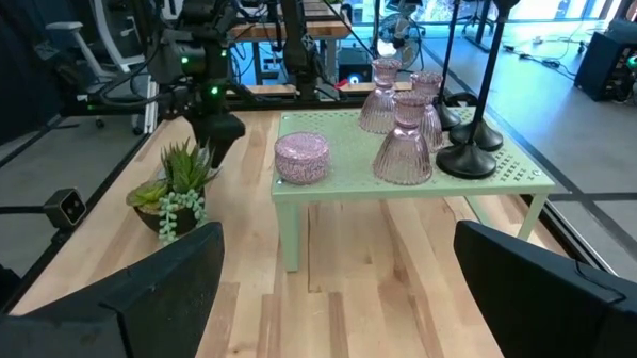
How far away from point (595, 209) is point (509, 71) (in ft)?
7.160

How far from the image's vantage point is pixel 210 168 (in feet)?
1.793

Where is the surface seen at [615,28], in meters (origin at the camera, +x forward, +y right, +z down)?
(2.803, 2.402, -1.219)

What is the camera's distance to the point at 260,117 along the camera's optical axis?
87.0cm

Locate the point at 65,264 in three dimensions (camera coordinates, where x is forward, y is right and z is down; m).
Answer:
(0.473, -0.354, 0.120)

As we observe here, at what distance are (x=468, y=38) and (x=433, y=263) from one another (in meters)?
4.702

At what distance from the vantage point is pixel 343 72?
8.335ft

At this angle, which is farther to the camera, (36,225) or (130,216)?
(36,225)

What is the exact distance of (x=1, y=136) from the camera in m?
2.378

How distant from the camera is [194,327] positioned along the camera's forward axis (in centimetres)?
8.3

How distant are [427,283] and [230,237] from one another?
0.945 feet

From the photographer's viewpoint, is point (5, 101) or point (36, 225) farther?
point (5, 101)

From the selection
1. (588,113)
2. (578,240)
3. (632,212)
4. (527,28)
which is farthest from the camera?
(527,28)

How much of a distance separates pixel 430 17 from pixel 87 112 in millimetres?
3561

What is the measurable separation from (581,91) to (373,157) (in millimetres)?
3538

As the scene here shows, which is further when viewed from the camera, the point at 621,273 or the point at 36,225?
the point at 36,225

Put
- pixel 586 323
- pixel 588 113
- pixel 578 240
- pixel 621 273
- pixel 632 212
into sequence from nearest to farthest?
pixel 586 323, pixel 578 240, pixel 621 273, pixel 632 212, pixel 588 113

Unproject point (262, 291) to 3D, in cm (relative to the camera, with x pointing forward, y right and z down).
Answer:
(43.9, -7.2, 14.4)

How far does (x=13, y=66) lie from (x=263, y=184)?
2.734 metres

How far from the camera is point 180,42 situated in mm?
504

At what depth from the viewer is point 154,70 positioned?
523 millimetres

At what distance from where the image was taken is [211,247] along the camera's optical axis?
92 millimetres

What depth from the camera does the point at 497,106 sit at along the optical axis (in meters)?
2.854
